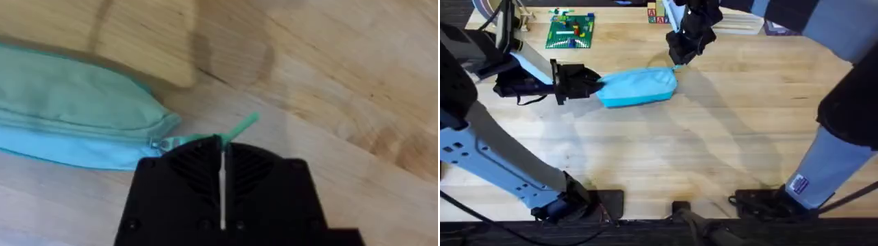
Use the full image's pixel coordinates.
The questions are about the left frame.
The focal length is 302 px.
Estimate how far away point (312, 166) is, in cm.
30.8
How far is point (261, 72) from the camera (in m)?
0.27
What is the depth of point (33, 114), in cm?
22.5
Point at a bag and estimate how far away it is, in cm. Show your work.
Location: (43, 106)
Endpoints: (60, 162), (82, 62)
Span in pixels = √((82 − 60)² + (162 − 62)²) = 102 px
Real span ≈ 8.4 cm
Depth = focal length × real span ÷ span in pixels = 302 × 8.4 ÷ 102 = 24.9 cm
